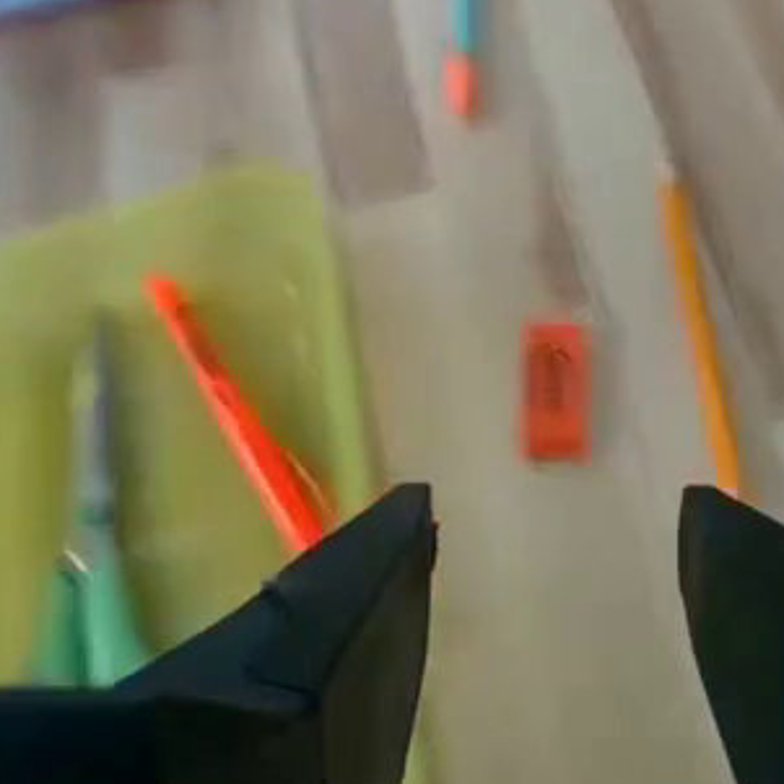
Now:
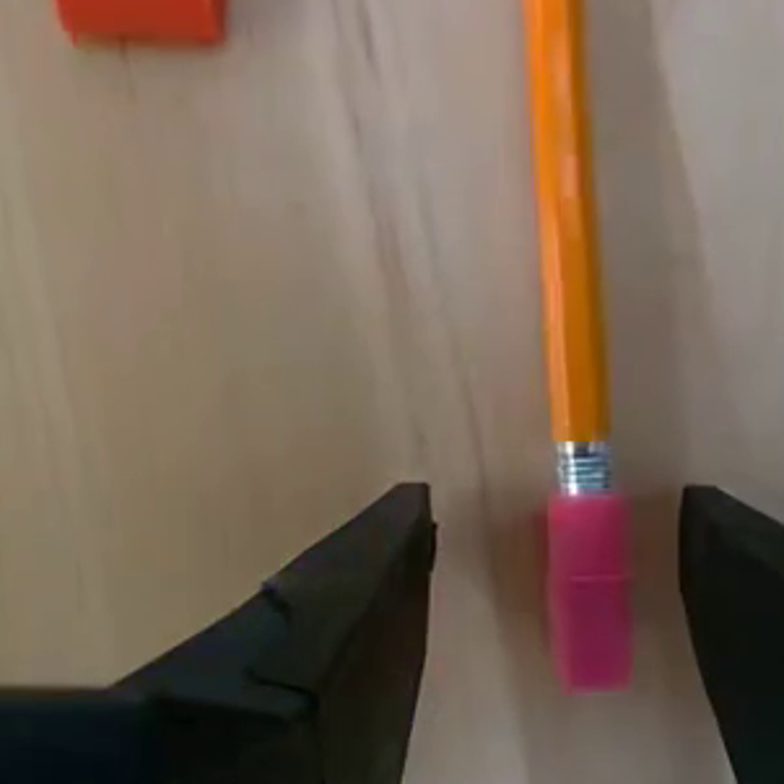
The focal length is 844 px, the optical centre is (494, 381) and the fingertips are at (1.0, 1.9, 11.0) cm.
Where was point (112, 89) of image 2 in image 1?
[545, 491]
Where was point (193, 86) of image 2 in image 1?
[576, 484]
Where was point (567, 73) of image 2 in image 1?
[734, 478]
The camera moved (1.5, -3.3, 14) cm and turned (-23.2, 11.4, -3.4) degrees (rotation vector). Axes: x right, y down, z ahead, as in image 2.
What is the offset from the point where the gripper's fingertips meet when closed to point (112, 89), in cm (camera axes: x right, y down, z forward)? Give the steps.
Same point in image 1: (545, 491)
Lens distortion: small
Without the rotation = (545, 491) rotated by (23.2, -11.4, 3.4) degrees = (377, 139)
Disparity in x = 377 - 112 = 265 px
Pixels from centre = 377 - 494 = -117 px
Depth = (focal length * move right - pixels from centre * move ahead) / disparity = (844 * 1.5 - (-117) * 14) / 265 = (1266 - (-1638)) / 265 = 2904 / 265 = 11.0 cm
Right of the camera = (x - centre x) * depth / focal length = (112 - 494) * 11.0 / 844 = -5.0 cm
Down from the camera = (y - centre y) * depth / focal length = (89 - 381) * 11.0 / 844 = -3.8 cm
From the fingertips = (right, down, depth) - fingertips = (-5.0, -3.8, 11.0) - (1.0, 1.9, 11.0) = (-6.0, -5.7, 0.0) cm
If I closed now, would that point be between the fingertips? no
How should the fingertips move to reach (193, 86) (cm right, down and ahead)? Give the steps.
Same point in image 1: (576, 484)
Lens distortion: small
Without the rotation = (576, 484) rotated by (23.2, -11.4, 3.4) degrees = (409, 134)
Disparity in x = 409 - 193 = 216 px
Pixels from centre = 409 - 494 = -85 px
Depth = (focal length * move right - pixels from centre * move ahead) / disparity = (844 * 1.5 - (-85) * 14) / 216 = (1266 - (-1190)) / 216 = 2456 / 216 = 11.4 cm
Right of the camera = (x - centre x) * depth / focal length = (193 - 494) * 11.4 / 844 = -4.1 cm
Down from the camera = (y - centre y) * depth / focal length = (86 - 381) * 11.4 / 844 = -4.0 cm
From the fingertips = (right, down, depth) - fingertips = (-4.1, -4.0, 11.4) - (1.0, 1.9, 11.0) = (-5.1, -5.9, 0.4) cm
If I closed now, would that point be between the fingertips? no
